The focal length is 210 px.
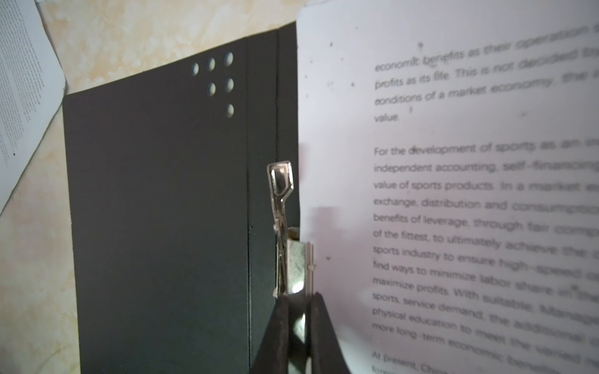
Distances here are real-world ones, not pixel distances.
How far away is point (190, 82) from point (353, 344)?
0.579ft

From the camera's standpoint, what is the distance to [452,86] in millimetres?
81

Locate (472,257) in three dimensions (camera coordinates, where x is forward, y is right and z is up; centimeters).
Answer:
(8.1, 6.8, -2.6)

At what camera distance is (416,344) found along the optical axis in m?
0.089

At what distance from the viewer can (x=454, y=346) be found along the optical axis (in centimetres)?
8.4

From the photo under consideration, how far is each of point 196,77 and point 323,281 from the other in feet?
0.478

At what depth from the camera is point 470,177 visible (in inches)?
3.19

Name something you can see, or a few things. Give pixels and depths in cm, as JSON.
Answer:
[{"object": "open folder", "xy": [155, 210], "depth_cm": 16.5}, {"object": "printed sheet", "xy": [454, 201], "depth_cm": 8.3}]

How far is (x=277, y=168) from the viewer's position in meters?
0.110

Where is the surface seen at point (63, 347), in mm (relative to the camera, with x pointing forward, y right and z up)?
(247, -277, -178)

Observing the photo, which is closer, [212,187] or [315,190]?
[315,190]

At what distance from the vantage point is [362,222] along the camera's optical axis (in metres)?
0.096

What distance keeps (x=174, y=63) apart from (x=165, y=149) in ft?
0.191

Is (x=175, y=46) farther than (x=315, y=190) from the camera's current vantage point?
Yes

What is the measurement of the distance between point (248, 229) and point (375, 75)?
0.105 meters

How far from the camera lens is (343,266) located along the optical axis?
100 mm

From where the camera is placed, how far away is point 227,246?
0.460ft
